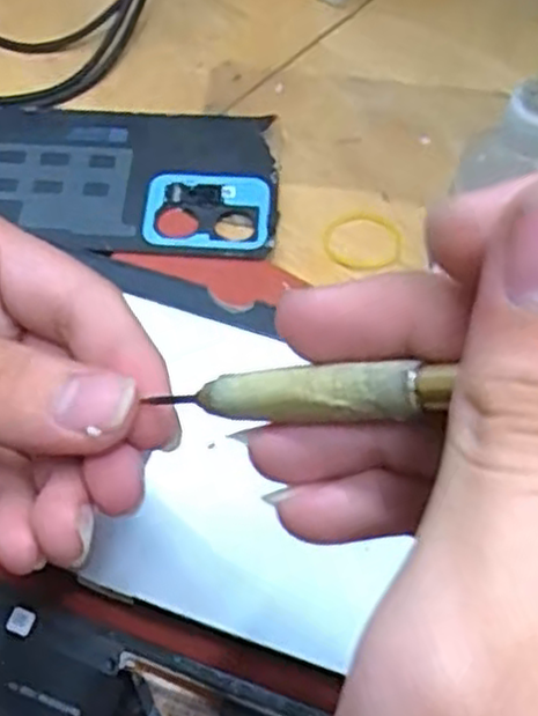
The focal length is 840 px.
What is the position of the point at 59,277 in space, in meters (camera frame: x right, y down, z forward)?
(-0.052, -0.020, 0.206)

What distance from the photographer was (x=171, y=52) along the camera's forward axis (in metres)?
0.37

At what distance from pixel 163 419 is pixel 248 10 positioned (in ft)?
0.87

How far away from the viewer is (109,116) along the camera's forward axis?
342mm

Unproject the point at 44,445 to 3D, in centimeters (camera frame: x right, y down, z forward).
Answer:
(-4.8, 1.9, 17.8)

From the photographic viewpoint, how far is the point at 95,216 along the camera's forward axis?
12.33 inches

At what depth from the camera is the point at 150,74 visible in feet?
1.16

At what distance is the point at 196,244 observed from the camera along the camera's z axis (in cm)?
30.9

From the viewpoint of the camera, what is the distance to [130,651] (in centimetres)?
23.0

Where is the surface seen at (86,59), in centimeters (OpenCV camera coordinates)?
(-8.2, -13.4, 36.8)

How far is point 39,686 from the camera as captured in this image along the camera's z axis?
0.23 meters

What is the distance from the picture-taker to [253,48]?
0.37 m

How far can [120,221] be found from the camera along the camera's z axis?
1.027 feet

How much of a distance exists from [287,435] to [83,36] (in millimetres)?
280
